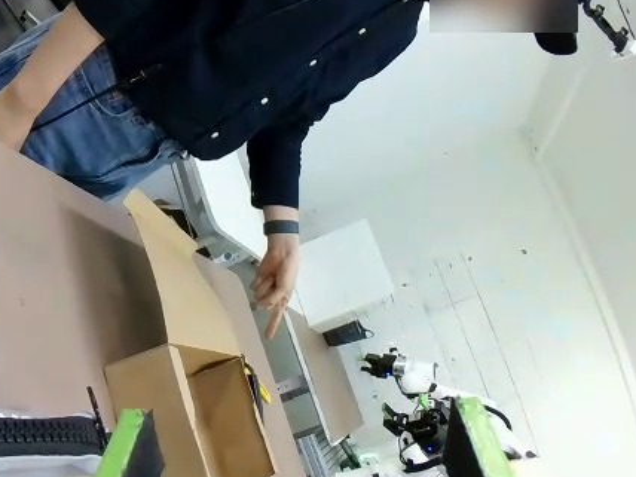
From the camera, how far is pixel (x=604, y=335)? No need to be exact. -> roughly 315 centimeters
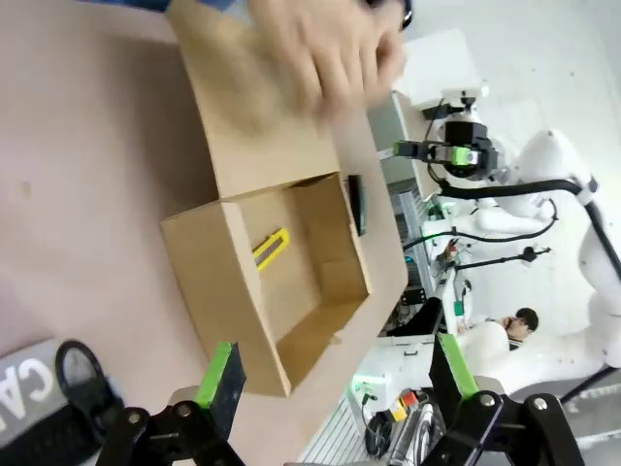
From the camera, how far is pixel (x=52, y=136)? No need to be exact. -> roughly 22 centimeters
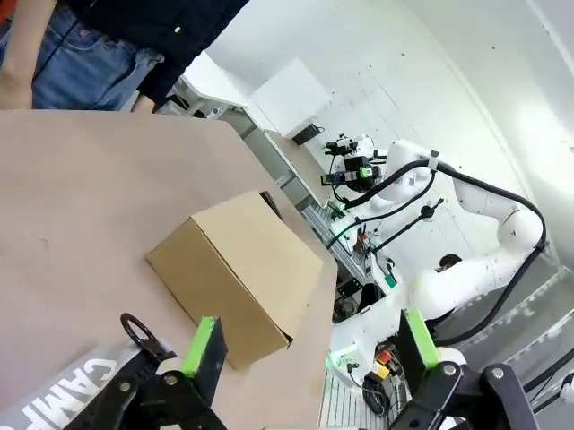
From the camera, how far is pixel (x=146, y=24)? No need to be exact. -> roughly 44 centimeters
